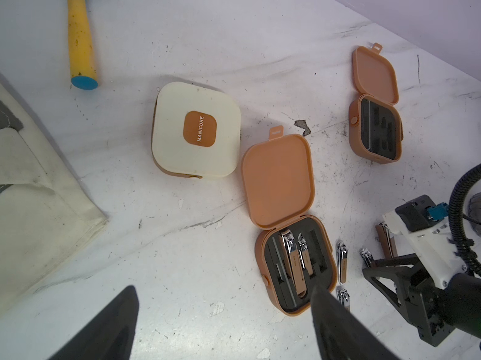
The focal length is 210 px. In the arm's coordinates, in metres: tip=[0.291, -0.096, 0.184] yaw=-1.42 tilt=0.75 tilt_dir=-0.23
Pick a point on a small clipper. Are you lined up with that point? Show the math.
Small clipper: pixel (341, 249)
Spot straight below the gripper: (182, 256)
Offset right in the image: about 0.241 m
Offset up in the image: about 0.000 m
Image right, in the arm's axes = (cos(yaw), sin(yaw)) = (cos(-1.42), sin(-1.42)) = (0.150, -0.989)
Image up, in the arm's axes = (-sin(yaw), cos(yaw)) = (0.989, 0.150)
Move = offset right * image right + offset up * image up = 0.241 * (0.150, -0.989) + 0.000 * (0.989, 0.150) = (0.036, -0.238) m
Target = tip + move = (0.291, -0.096) + (0.036, -0.238) = (0.327, -0.334) m
Length of the move = sqrt(0.036^2 + (-0.238)^2) = 0.241 m
Lined up (within 0.02 m)? 0.241 >= 0.02, so no
